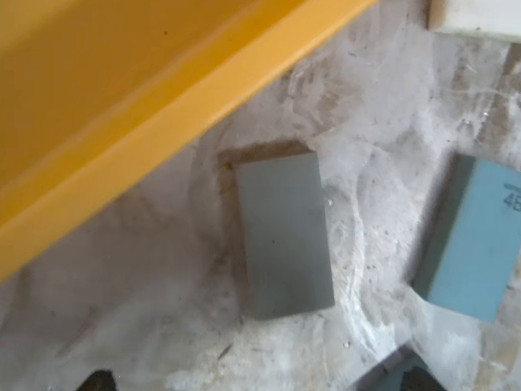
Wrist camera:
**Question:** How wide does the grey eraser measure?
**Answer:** around 2.4 cm

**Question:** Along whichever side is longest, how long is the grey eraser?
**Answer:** around 4.3 cm

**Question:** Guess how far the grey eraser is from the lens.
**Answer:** around 11.8 cm

